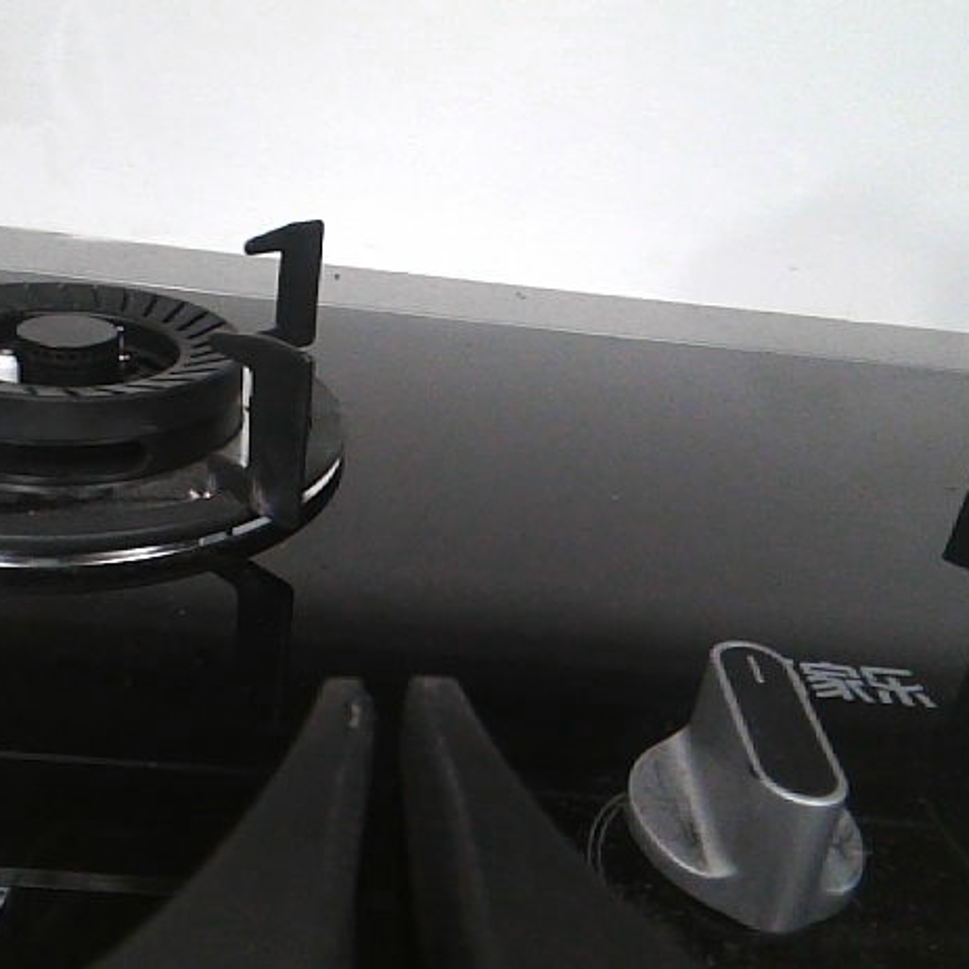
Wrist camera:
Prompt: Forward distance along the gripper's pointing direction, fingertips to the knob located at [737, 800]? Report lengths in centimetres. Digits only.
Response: 5.1

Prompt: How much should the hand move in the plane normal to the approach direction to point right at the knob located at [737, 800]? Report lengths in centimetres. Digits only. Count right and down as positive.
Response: +6.1, +4.7

